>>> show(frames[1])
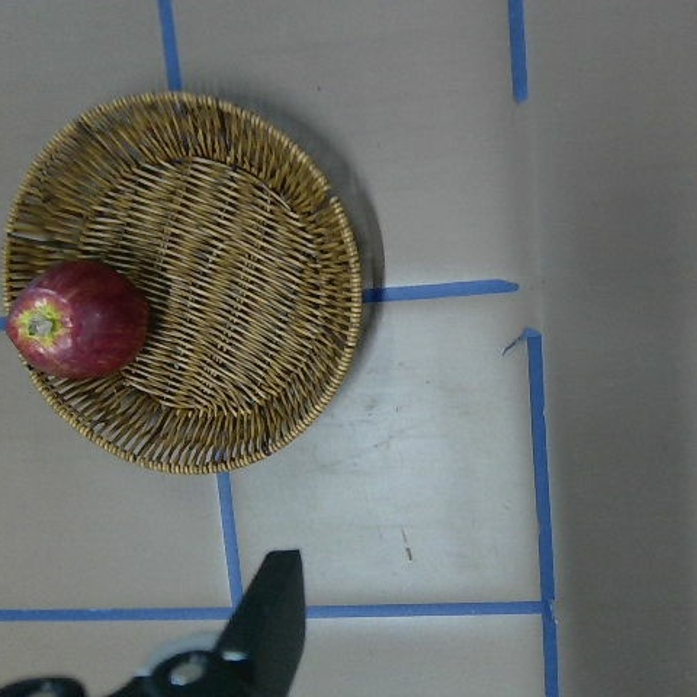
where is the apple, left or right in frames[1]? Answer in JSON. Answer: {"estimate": "left"}
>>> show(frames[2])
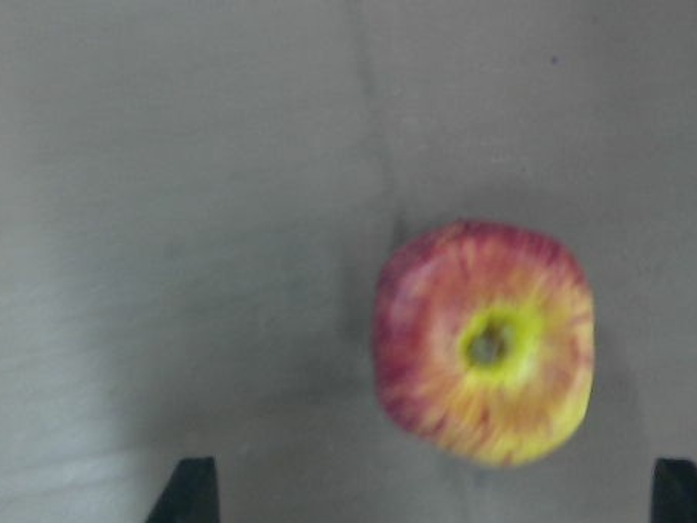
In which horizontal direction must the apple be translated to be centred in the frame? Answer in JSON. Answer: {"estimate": "left"}
